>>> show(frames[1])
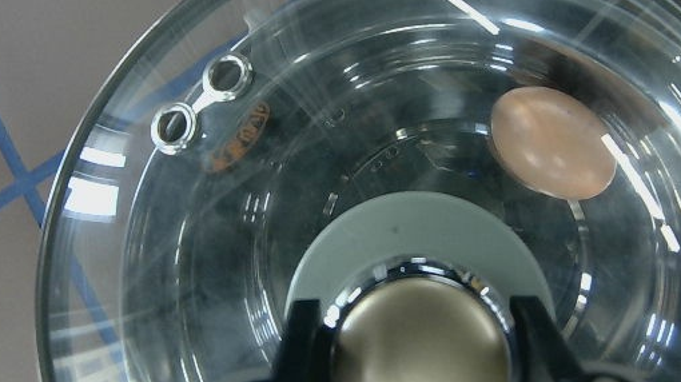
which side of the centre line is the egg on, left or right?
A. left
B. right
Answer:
B. right
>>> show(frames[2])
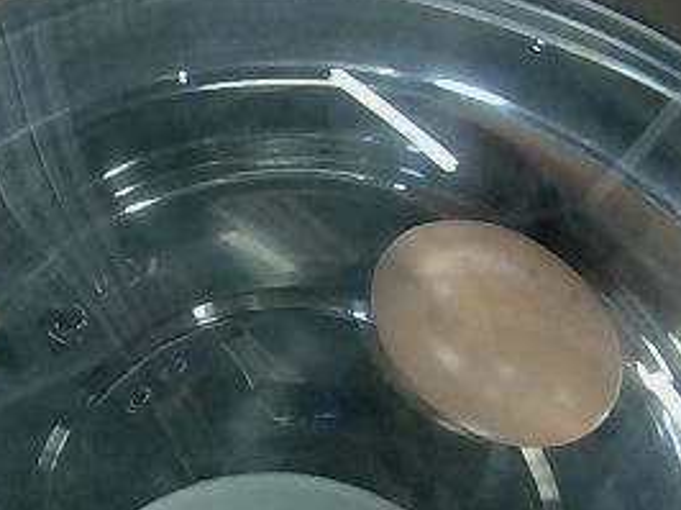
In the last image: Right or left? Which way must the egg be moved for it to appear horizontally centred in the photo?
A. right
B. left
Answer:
B. left
